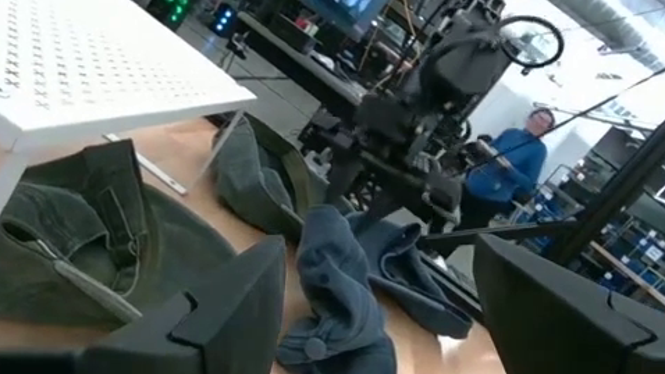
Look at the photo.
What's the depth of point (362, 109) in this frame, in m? Around 0.441 m
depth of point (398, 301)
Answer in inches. Around 23.9 in
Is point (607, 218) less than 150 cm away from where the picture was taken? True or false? True
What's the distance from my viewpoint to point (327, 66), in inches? Around 52.6 in
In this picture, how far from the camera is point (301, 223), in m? Around 0.529 m
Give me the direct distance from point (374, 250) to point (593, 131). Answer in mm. Around 5137 mm
